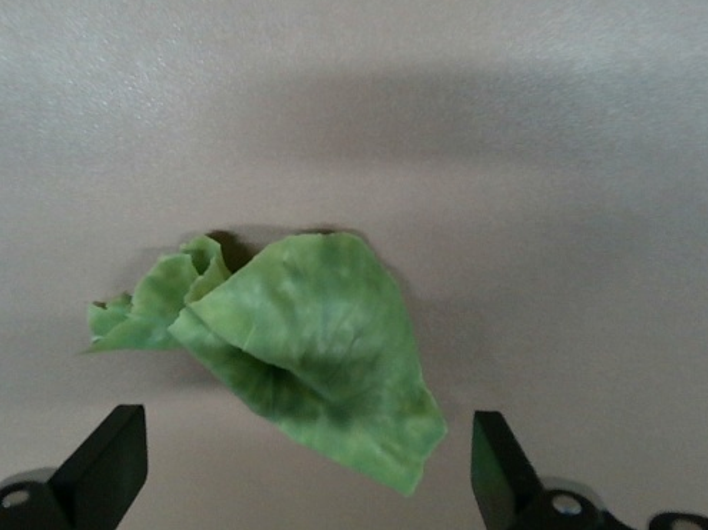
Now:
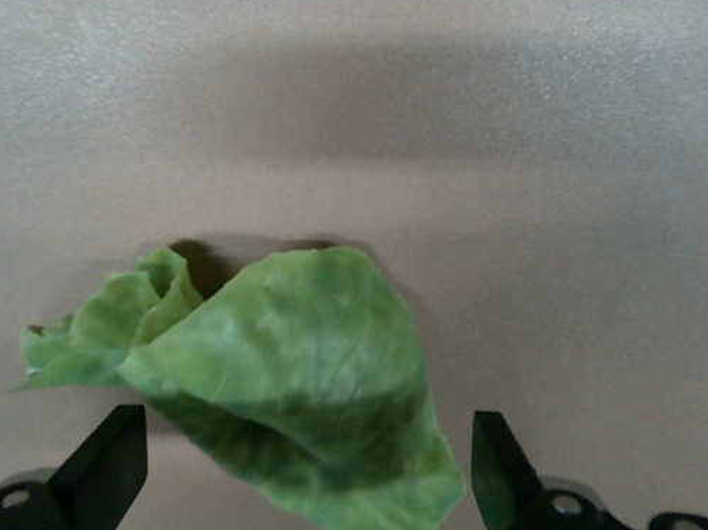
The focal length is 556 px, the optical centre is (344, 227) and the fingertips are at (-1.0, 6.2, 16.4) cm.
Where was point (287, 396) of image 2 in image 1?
[300, 344]
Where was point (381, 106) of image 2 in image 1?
[370, 122]
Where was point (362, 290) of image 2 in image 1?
[358, 266]
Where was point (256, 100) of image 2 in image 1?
[272, 119]
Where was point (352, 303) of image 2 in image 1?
[350, 275]
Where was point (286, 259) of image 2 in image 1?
[298, 240]
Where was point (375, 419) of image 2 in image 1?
[370, 366]
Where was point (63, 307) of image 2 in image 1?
[121, 286]
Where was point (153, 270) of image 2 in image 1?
[194, 254]
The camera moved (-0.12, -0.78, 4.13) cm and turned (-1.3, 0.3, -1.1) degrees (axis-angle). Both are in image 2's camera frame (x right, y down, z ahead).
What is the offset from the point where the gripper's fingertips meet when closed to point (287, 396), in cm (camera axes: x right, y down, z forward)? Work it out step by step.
Match in image 1: (300, 344)
Lens distortion: small
Without the rotation = (300, 344) rotated by (1.3, -0.3, 1.1) degrees = (295, 330)
Parallax in y = 330 − 396 = -66 px
Pixels from centre = 330 − 227 = 103 px
Depth = (focal length × move down − pixels from centre × move ahead) / parallax = (556 × (-0.78) − 103 × 4.13) / (-66) = (-433.68 − 425.39) / (-66) = -859.07 / (-66) = 13.0 cm
Right of the camera = (x − centre x) × depth / focal length = (287 − 344) × 13.0 / 556 = -1.3 cm
Down from the camera = (y − centre y) × depth / focal length = (396 − 227) × 13.0 / 556 = 4.0 cm
Offset = (right, down, depth) − fingertips = (-1.3, 4.0, 13.0) − (-1.0, 6.2, 16.4) = (-0.3, -2.2, -3.4) cm
Between the fingers? no
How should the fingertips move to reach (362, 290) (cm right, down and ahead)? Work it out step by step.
Match in image 1: (358, 266)
Lens distortion: small
Without the rotation = (358, 266) rotated by (1.3, -0.3, 1.1) degrees = (354, 254)
Parallax in y = 254 − 290 = -36 px
Pixels from centre = 254 − 227 = 27 px
Depth = (focal length × move down − pixels from centre × move ahead) / parallax = (556 × (-0.78) − 27 × 4.13) / (-36) = (-433.68 − 111.51) / (-36) = -545.19 / (-36) = 15.1 cm
Right of the camera = (x − centre x) × depth / focal length = (362 − 344) × 15.1 / 556 = 0.5 cm
Down from the camera = (y − centre y) × depth / focal length = (290 − 227) × 15.1 / 556 = 1.7 cm
Offset = (right, down, depth) − fingertips = (0.5, 1.7, 15.1) − (-1.0, 6.2, 16.4) = (1.5, -4.5, -1.3) cm
Between the fingers? no
